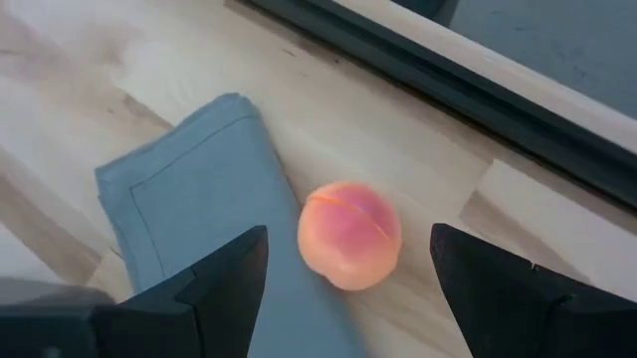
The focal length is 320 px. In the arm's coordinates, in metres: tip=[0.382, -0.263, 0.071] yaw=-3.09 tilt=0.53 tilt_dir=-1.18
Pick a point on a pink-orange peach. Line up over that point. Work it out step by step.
Pink-orange peach: at (350, 236)
Going straight down, the gripper lands at: (359, 232)
Error right in the image ≈ -0.003 m
Error up in the image ≈ -0.002 m
Image right, in the arm's axes = (cos(yaw), sin(yaw)) = (cos(-3.09), sin(-3.09)) = (-0.999, -0.052)
Image up, in the arm's axes = (-sin(yaw), cos(yaw)) = (0.052, -0.999)
Move = error right × image right + error up × image up = -0.003 × (-0.999, -0.052) + (-0.002) × (0.052, -0.999) = (0.003, 0.002) m
Goal = tip + move = (0.382, -0.263) + (0.003, 0.002) = (0.385, -0.261) m
Distance to move = √(0.003² + 0.002²) = 0.004 m
Lined up before the move (within 0.02 m)? 0.004 < 0.02, so yes
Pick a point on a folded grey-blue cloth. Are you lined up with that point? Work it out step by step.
Folded grey-blue cloth: at (190, 213)
Going straight down, the gripper lands at: (359, 232)
Error right in the image ≈ -0.103 m
Error up in the image ≈ 0.010 m
Image right, in the arm's axes = (cos(yaw), sin(yaw)) = (cos(-3.09), sin(-3.09)) = (-0.999, -0.052)
Image up, in the arm's axes = (-sin(yaw), cos(yaw)) = (0.052, -0.999)
Move = error right × image right + error up × image up = -0.103 × (-0.999, -0.052) + 0.010 × (0.052, -0.999) = (0.103, -0.005) m
Goal = tip + move = (0.382, -0.263) + (0.103, -0.005) = (0.485, -0.268) m
Distance to move = √(0.103² + (-0.005)²) = 0.103 m
Lined up (within 0.02 m)? 0.103 ≥ 0.02, so no
